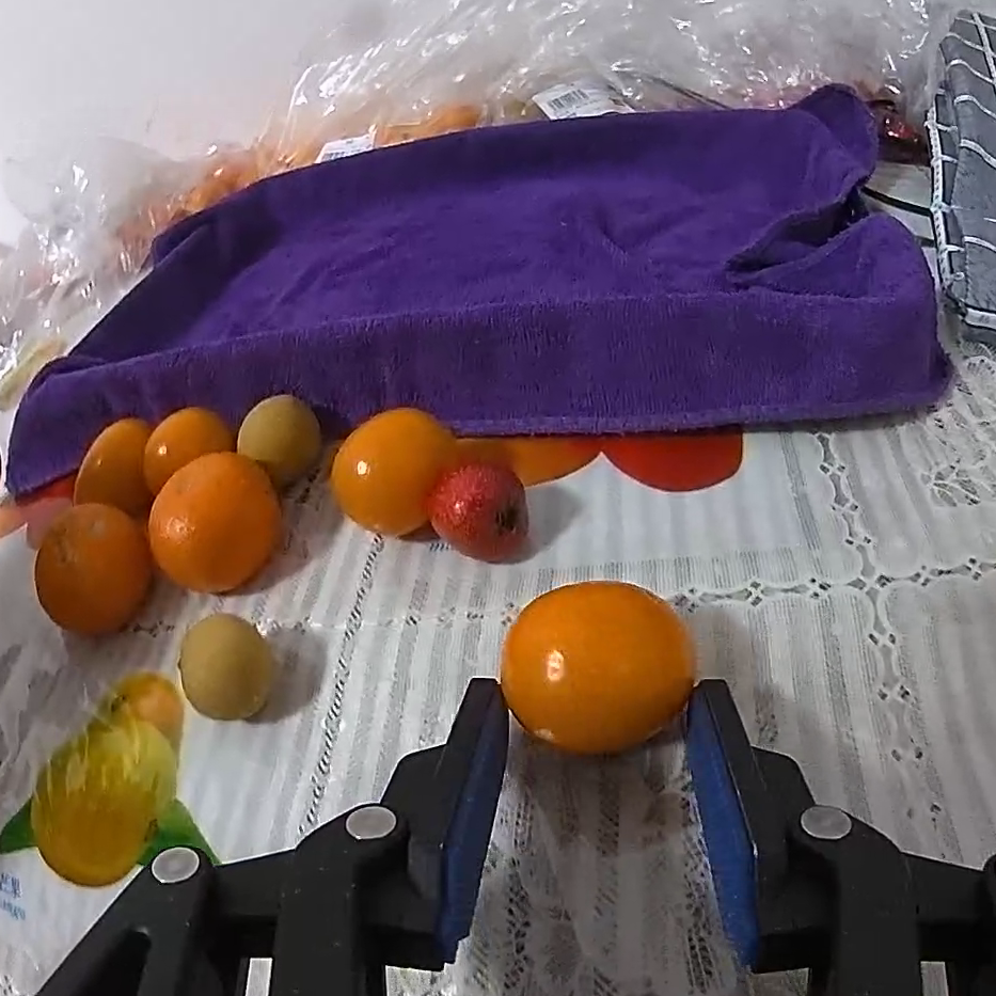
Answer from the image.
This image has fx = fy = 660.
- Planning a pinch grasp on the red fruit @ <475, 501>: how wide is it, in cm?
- 2.3 cm
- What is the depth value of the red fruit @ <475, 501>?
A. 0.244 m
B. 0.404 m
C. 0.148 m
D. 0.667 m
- C. 0.148 m
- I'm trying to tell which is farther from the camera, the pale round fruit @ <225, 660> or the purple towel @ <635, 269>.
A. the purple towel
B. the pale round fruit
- A. the purple towel
